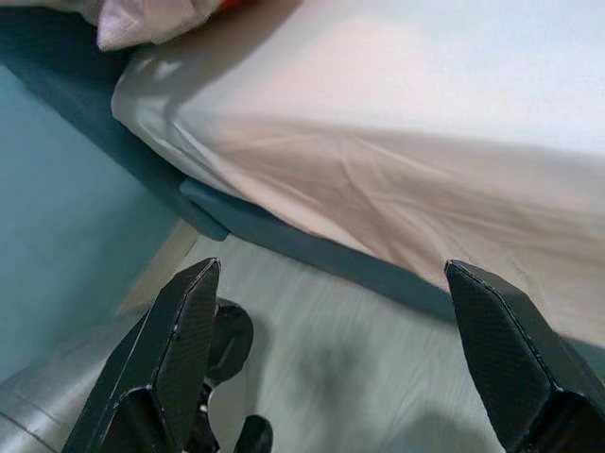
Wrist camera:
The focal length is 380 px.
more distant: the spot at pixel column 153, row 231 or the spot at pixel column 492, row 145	The spot at pixel column 153, row 231.
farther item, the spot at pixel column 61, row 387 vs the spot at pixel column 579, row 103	The spot at pixel column 61, row 387.
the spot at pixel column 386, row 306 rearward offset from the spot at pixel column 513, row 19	39 centimetres.
